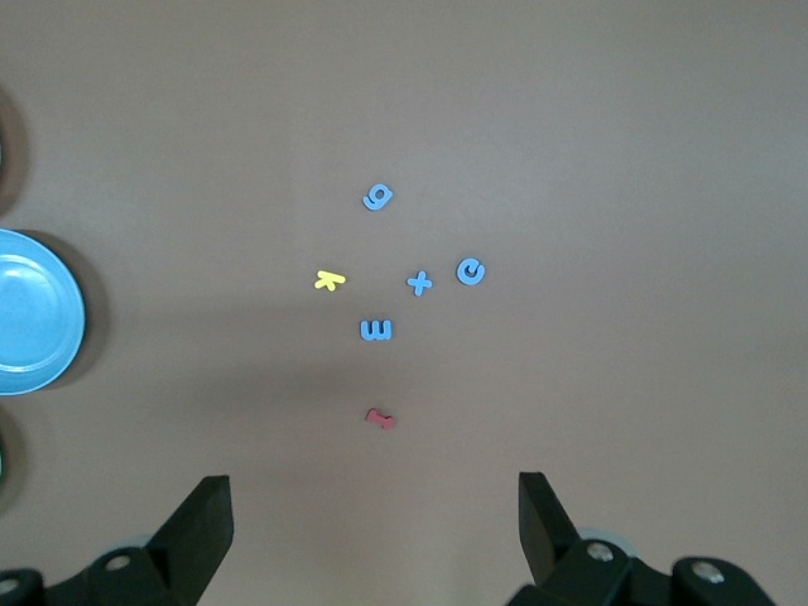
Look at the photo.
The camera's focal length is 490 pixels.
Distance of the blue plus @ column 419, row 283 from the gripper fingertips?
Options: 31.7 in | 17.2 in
17.2 in
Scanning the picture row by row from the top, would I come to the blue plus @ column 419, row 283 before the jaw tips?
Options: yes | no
yes
